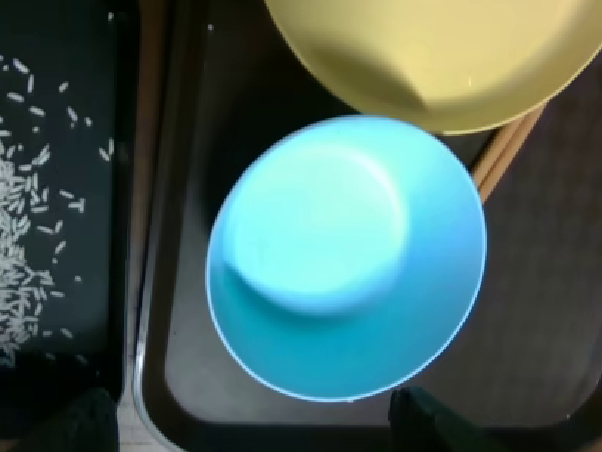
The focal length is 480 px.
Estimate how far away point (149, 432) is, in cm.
23.4
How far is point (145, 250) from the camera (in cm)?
22.0
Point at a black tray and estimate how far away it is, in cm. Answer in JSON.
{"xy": [595, 203], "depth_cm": 26.5}
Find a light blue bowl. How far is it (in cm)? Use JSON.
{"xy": [346, 251], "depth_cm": 24.0}
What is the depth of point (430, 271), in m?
0.226
